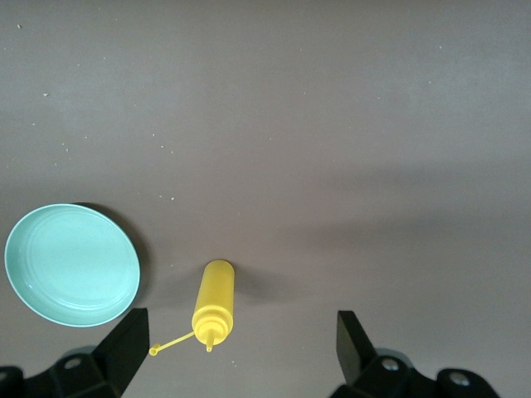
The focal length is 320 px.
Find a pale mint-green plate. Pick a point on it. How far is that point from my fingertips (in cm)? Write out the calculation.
Where the fingertips would meet: pixel (246, 317), depth: about 16.4 cm
Pale mint-green plate: pixel (72, 267), depth: about 49.8 cm
Ahead = object depth - fingertip depth = 49.8 - 16.4 = 33.4 cm
Right of the fingertips: about -29.4 cm
Down from the fingertips: about 4.5 cm
Straight-line distance = sqrt(ahead^2 + right^2 + down^2) = sqrt(33.4^2 + (-29.4)^2 + 4.5^2) = 44.7 cm
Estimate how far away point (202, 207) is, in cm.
47.8
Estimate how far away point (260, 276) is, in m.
0.503
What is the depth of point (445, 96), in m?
0.442
